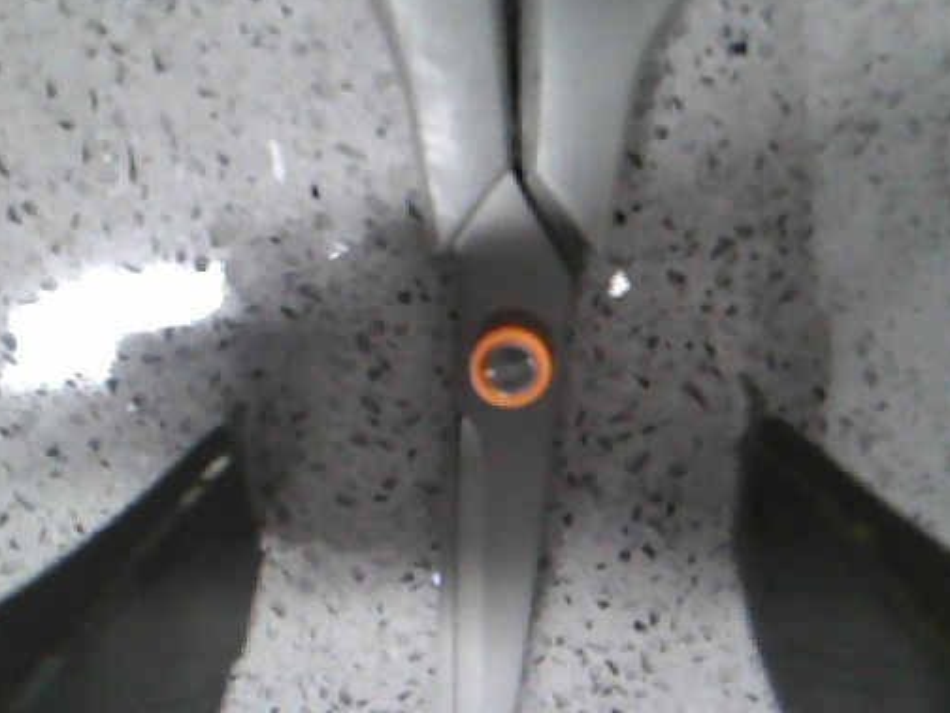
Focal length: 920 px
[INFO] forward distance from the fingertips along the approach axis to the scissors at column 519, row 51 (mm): 14
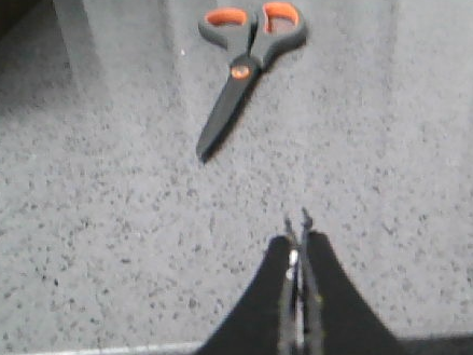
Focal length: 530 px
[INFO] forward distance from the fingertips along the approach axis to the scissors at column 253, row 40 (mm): 264
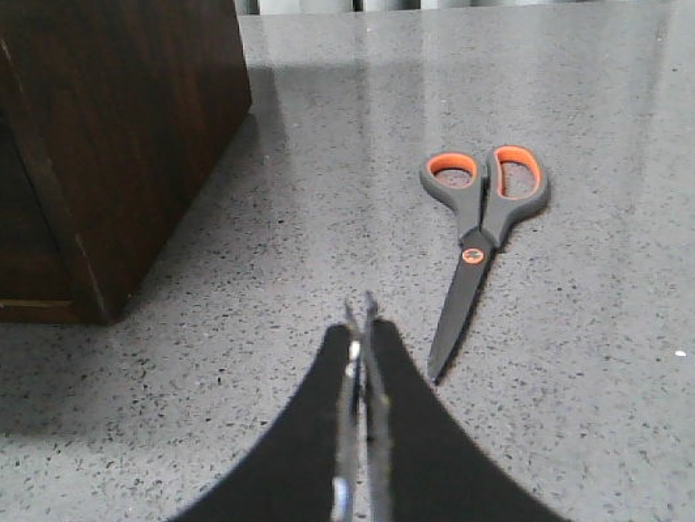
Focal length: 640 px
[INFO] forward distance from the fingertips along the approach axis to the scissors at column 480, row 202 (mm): 246
